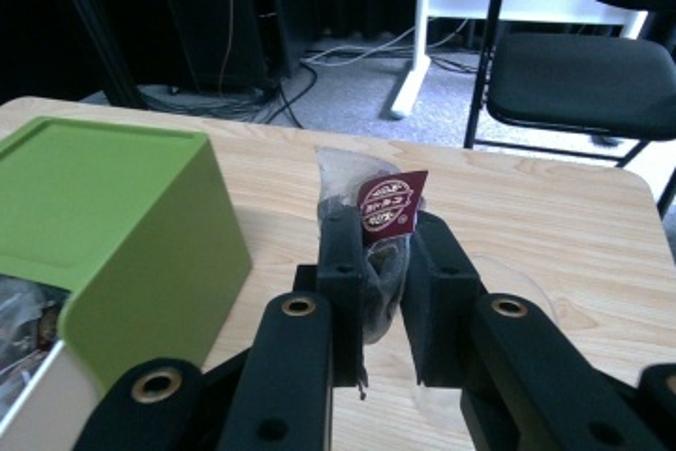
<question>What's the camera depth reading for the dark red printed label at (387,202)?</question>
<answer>Along the camera's viewing axis, the dark red printed label at (387,202) is 9.7 cm out.</answer>
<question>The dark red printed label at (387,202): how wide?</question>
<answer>The dark red printed label at (387,202) has a width of 1.4 cm.</answer>
